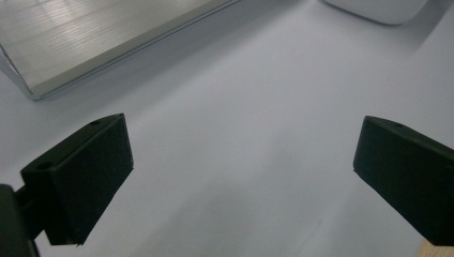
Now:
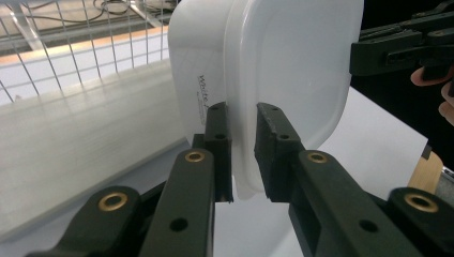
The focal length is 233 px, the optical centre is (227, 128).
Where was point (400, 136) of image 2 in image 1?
out of view
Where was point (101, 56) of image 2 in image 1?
out of view
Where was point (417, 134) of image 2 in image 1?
out of view
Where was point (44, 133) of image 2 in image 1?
[65, 10]
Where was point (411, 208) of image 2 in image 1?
on the gripper
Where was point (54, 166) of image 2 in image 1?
[78, 33]
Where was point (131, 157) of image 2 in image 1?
[158, 20]
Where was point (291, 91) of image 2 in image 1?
out of view
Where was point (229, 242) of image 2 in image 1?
[288, 90]
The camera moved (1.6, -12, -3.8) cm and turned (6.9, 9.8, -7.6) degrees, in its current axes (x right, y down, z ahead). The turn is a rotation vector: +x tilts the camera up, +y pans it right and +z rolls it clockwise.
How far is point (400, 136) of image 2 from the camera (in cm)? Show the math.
Match in image 1: out of view, so can't triangulate
Estimated depth ~ 41.6 cm
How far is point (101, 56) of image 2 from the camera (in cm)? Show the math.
Match in image 1: out of view, so can't triangulate
Estimated depth ~ 37.6 cm
